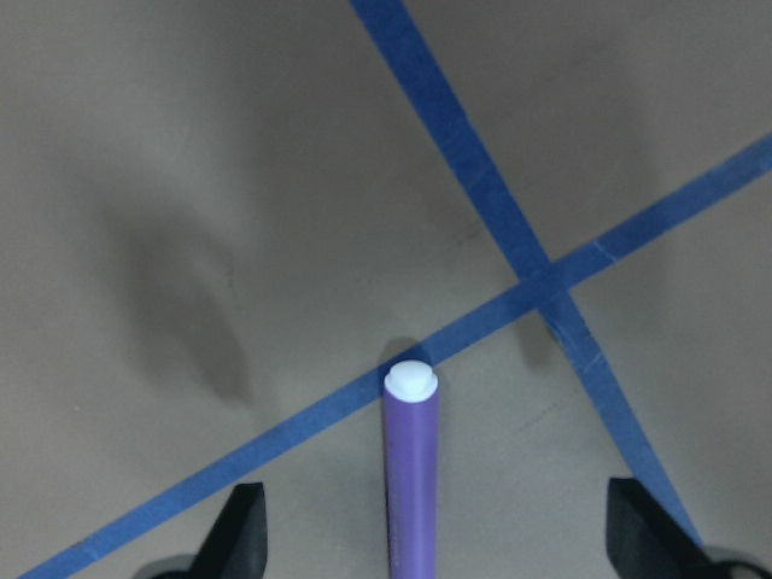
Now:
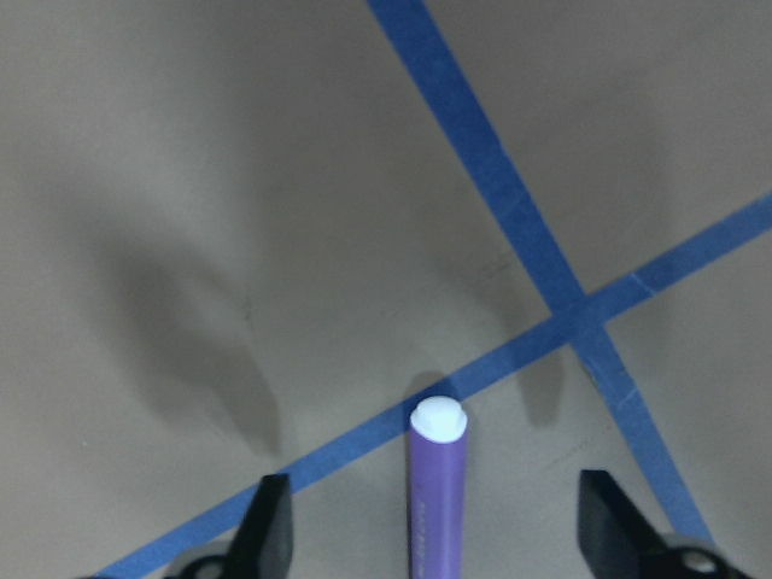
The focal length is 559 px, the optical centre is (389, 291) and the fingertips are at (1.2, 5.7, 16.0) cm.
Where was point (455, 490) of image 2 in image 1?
[429, 451]
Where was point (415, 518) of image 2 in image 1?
[391, 479]
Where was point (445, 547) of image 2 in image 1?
[419, 509]
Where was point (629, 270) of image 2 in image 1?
[591, 238]
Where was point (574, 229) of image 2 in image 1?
[538, 199]
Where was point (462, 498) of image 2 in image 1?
[436, 460]
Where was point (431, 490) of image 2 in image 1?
[405, 454]
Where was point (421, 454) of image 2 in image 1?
[395, 419]
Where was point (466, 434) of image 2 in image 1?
[438, 399]
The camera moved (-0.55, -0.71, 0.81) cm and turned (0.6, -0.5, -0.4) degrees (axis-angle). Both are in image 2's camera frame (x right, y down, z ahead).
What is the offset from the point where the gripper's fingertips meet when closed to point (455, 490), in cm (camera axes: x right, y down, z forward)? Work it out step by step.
In image 1: (429, 451)
Lens distortion: small
Corrected for the turn = (429, 451) rotated by (-0.6, 0.5, 0.4) degrees = (433, 458)
Parallax in y = 458 - 490 = -32 px
Pixels from centre = 458 - 291 = 167 px
Depth = (focal length × move down - pixels from centre × move ahead) / parallax = (559 × (-0.71) - 167 × 0.81) / (-32) = (-396.89 - 135.27) / (-32) = -532.16 / (-32) = 16.6 cm
Right of the camera = (x - centre x) × depth / focal length = (455 - 389) × 16.6 / 559 = 2.0 cm
Down from the camera = (y - centre y) × depth / focal length = (490 - 291) × 16.6 / 559 = 5.9 cm
From the fingertips = (right, down, depth) - fingertips = (2.0, 5.9, 16.6) - (1.2, 5.7, 16.0) = (0.8, 0.2, 0.6) cm
Between the fingers? maybe
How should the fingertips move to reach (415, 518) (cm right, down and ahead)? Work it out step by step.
In image 1: (391, 479)
Lens distortion: small
Corrected for the turn = (391, 479) rotated by (-0.6, 0.5, 0.4) degrees = (395, 486)
Parallax in y = 486 - 518 = -32 px
Pixels from centre = 486 - 291 = 195 px
Depth = (focal length × move down - pixels from centre × move ahead) / parallax = (559 × (-0.71) - 195 × 0.81) / (-32) = (-396.89 - 157.95) / (-32) = -554.84 / (-32) = 17.3 cm
Right of the camera = (x - centre x) × depth / focal length = (415 - 389) × 17.3 / 559 = 0.8 cm
Down from the camera = (y - centre y) × depth / focal length = (518 - 291) × 17.3 / 559 = 7.0 cm
From the fingertips = (right, down, depth) - fingertips = (0.8, 7.0, 17.3) - (1.2, 5.7, 16.0) = (-0.4, 1.3, 1.3) cm
Between the fingers? maybe
